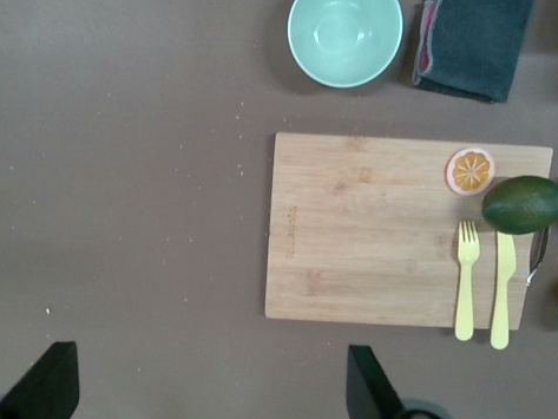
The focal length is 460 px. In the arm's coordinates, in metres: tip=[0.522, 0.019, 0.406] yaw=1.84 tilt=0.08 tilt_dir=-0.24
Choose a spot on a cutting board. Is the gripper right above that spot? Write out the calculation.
Cutting board: at (366, 214)
Where the gripper would land: (247, 176)
Offset right in the picture: about 0.144 m
Offset up in the picture: about -0.046 m
Picture right, in the arm's axes = (cos(yaw), sin(yaw)) = (cos(1.84), sin(1.84)) = (-0.266, 0.964)
Picture up, in the arm's axes = (-sin(yaw), cos(yaw)) = (-0.964, -0.266)
Move = offset right * picture right + offset up * picture up = 0.144 * (-0.266, 0.964) + (-0.046) * (-0.964, -0.266) = (0.006, 0.151) m
Goal = tip + move = (0.522, 0.019) + (0.006, 0.151) = (0.528, 0.170) m
Length of the move = sqrt(0.006^2 + 0.151^2) = 0.151 m
Lined up (within 0.02 m)? 0.151 >= 0.02, so no
